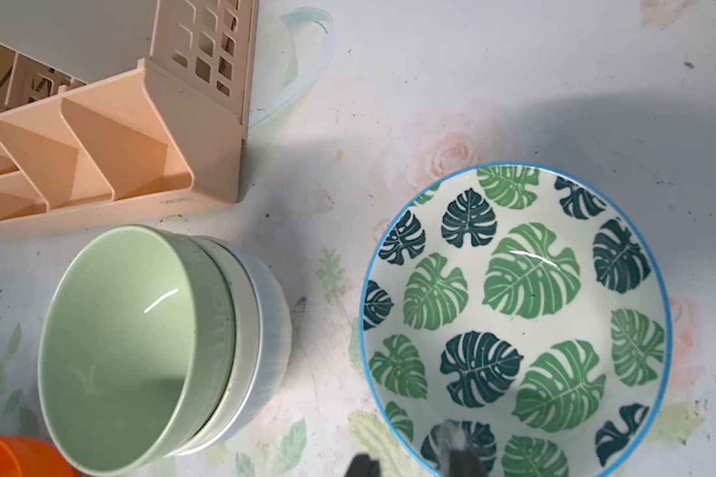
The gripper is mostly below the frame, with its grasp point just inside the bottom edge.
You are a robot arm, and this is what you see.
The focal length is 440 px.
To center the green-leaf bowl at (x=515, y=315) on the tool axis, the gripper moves 0.056 m to the right and 0.053 m down.
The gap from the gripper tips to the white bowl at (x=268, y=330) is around 0.173 m.
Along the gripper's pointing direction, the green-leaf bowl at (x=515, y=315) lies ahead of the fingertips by 0.117 m.
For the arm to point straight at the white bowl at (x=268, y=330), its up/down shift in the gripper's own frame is 0.077 m down.
